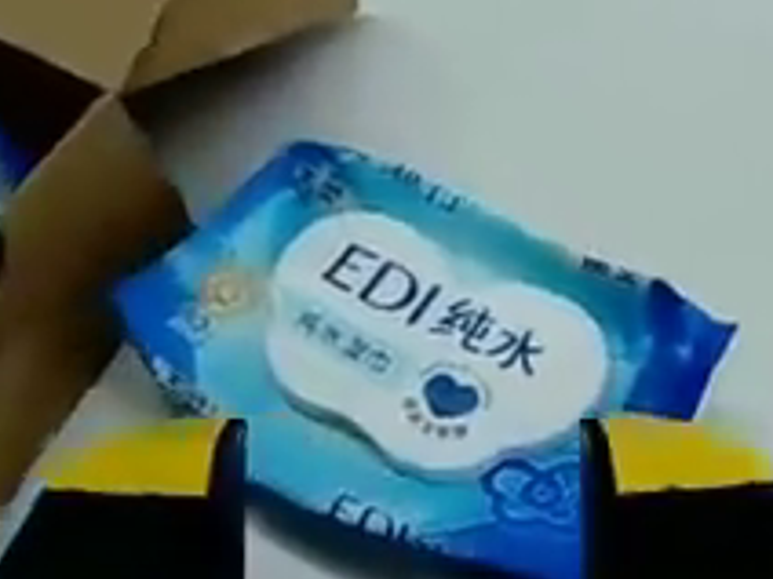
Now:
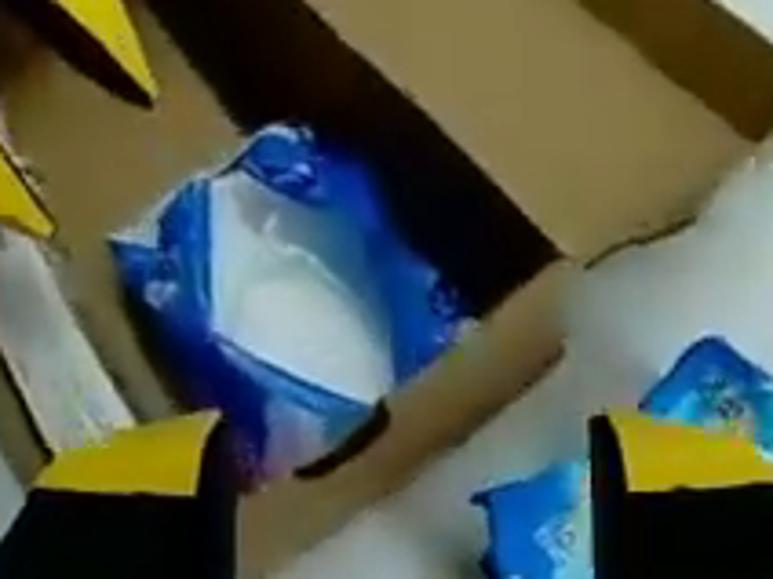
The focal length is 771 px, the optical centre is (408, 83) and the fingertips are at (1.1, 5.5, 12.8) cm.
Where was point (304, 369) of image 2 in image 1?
out of view
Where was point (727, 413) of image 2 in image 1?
[329, 196]
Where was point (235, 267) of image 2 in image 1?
out of view
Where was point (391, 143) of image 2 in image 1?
[14, 90]
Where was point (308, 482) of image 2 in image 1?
out of view
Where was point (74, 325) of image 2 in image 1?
out of view
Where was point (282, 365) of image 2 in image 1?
out of view
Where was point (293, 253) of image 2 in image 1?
out of view
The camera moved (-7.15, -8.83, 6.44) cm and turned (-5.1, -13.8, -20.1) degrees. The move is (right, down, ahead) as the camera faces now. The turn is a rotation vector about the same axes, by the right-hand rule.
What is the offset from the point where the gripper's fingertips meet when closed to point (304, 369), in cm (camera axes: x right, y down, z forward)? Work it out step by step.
Same point in image 1: out of view, so can't triangulate
Depth by eye ≈ 21.0 cm
Right of the camera ≈ -3.0 cm
Down from the camera ≈ 8.3 cm
Offset = (right, down, depth) - fingertips = (-3.0, 8.3, 21.0) - (1.1, 5.5, 12.8) = (-4.1, 2.8, 8.2) cm
Would closing now pinch that exact spot? no
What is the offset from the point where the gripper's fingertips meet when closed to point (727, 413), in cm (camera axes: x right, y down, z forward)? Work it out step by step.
Same point in image 1: (329, 196)
Lens distortion: too large to triangulate
Depth by eye ≈ 21.1 cm
Right of the camera ≈ 10.0 cm
Down from the camera ≈ 10.4 cm
Offset = (right, down, depth) - fingertips = (10.0, 10.4, 21.1) - (1.1, 5.5, 12.8) = (8.9, 4.9, 8.3) cm
Would closing now pinch that exact spot? no
